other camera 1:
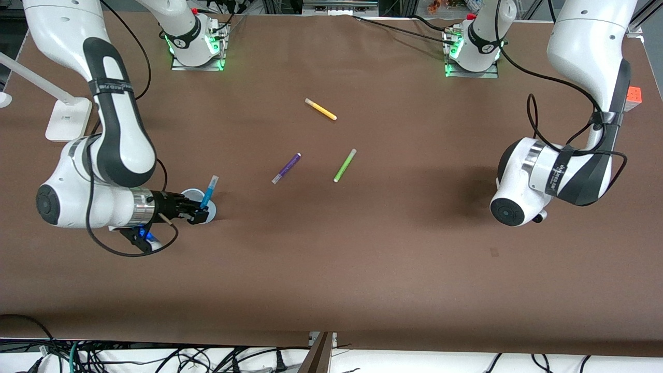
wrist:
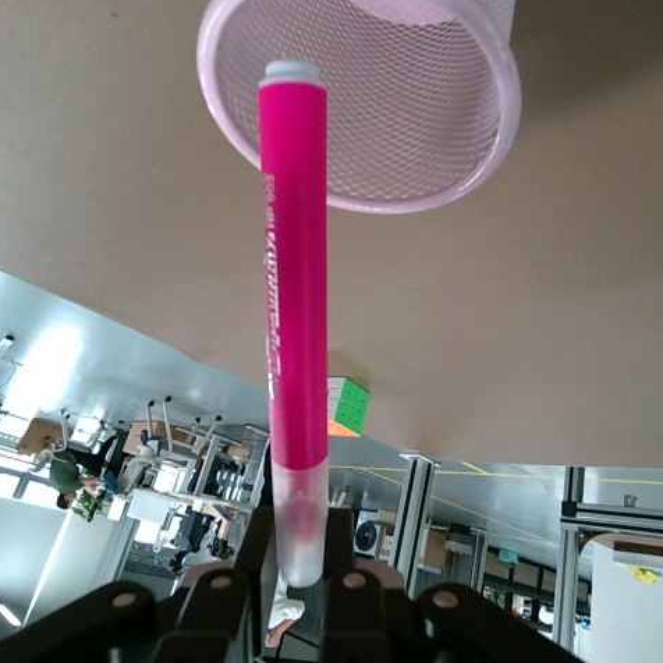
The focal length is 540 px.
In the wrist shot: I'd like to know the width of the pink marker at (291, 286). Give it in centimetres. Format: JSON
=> {"answer_cm": 1.3}
